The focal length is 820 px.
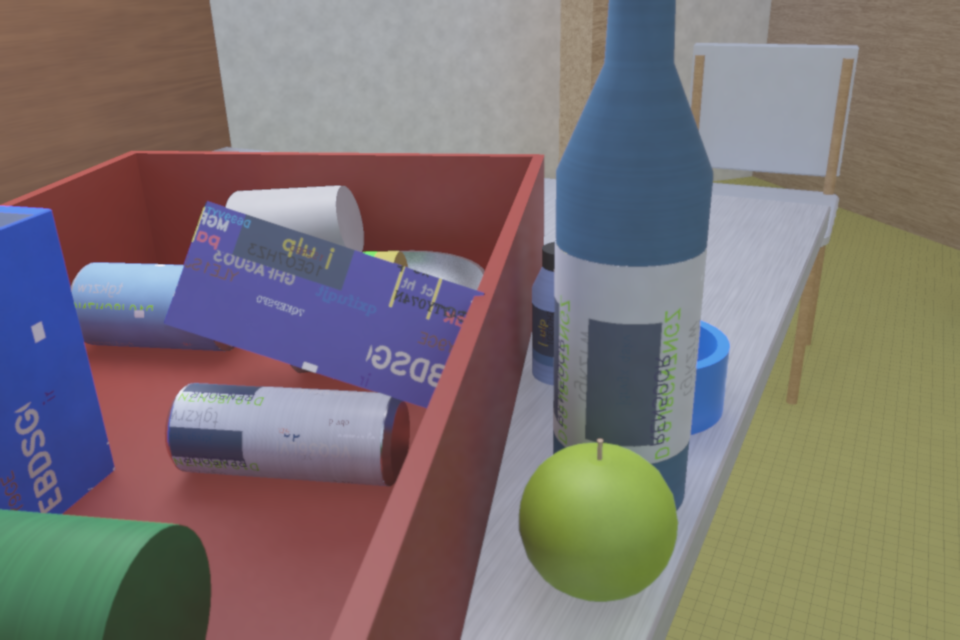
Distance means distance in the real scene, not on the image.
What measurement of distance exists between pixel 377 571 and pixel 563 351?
0.206 metres

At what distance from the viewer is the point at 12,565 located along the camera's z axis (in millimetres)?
280

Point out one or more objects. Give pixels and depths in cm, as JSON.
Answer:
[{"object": "box", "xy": [318, 305], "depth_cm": 42.9}]

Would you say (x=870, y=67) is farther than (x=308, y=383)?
Yes

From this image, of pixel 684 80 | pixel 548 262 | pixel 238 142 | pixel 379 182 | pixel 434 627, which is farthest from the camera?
pixel 684 80

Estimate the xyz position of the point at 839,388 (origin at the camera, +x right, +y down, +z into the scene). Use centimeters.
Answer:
(96.6, 18.4, 220.7)

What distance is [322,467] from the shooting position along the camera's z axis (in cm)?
45.9

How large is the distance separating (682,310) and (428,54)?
3.276m

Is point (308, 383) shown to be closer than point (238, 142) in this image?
Yes

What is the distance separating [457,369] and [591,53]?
2.886 meters

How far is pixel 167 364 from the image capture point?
632 millimetres

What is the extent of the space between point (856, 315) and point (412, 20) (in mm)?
2066

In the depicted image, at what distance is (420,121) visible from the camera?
11.678ft

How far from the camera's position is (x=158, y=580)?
296 mm

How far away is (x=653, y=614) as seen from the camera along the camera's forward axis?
0.385 meters

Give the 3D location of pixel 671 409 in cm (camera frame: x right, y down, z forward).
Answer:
(9.8, 4.6, 42.0)

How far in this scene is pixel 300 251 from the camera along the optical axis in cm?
42.9

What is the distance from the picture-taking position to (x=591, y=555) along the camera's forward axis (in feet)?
1.177
